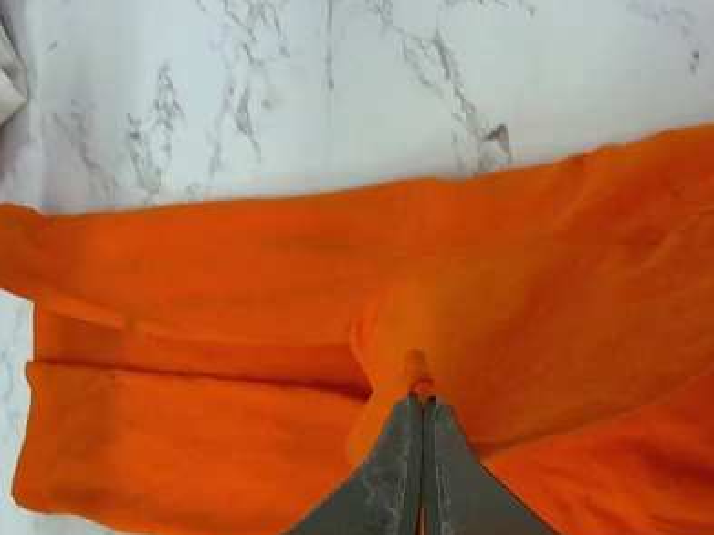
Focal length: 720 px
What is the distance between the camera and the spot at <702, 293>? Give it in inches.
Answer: 10.2
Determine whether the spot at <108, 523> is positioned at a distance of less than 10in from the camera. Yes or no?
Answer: No
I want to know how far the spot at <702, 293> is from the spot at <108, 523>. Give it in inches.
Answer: 17.0
